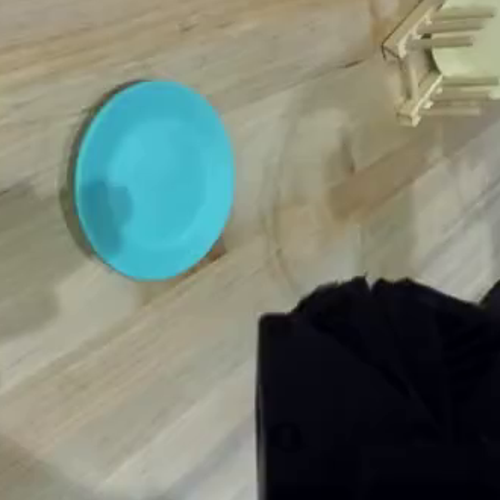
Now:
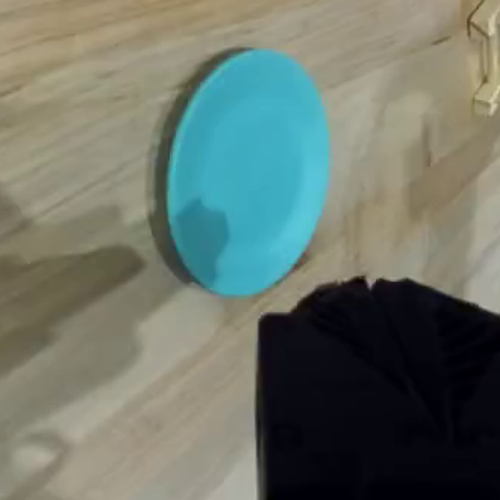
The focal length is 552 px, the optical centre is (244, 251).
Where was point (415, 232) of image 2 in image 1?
[344, 231]
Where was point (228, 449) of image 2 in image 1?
[155, 411]
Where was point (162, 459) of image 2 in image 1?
[90, 413]
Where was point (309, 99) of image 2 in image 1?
[208, 118]
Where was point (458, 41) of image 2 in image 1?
[373, 63]
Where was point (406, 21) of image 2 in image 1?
[311, 50]
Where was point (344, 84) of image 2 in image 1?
[249, 104]
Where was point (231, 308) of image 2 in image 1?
[149, 290]
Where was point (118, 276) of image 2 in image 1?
[39, 259]
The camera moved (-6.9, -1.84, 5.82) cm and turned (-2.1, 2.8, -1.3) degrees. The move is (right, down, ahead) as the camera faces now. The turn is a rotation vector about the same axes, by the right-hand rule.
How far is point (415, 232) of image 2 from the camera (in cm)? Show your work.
Match in image 1: (344, 231)
Lens distortion: small
With the camera's turn undone = (344, 231) rotated by (2.1, -2.8, 1.3) degrees = (317, 213)
Parallax in x = 317 - 415 = -98 px
Pixels from centre = 317 - 244 = 73 px
Depth = (focal length * move right - pixels from centre * move ahead) / parallax = (552 * (-6.9) - 73 * 5.82) / (-98) = (-3808.8 - 424.86) / (-98) = -4233.66 / (-98) = 43.2 cm
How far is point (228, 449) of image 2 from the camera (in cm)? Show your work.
Match in image 1: (155, 411)
Lens distortion: small
With the camera's turn undone = (155, 411) rotated by (2.1, -2.8, 1.3) degrees = (125, 388)
Parallax in x = 125 - 228 = -103 px
Pixels from centre = 125 - 244 = -119 px
Depth = (focal length * move right - pixels from centre * move ahead) / parallax = (552 * (-6.9) - (-119) * 5.82) / (-103) = (-3808.8 - (-692.58)) / (-103) = -3116.22 / (-103) = 30.3 cm
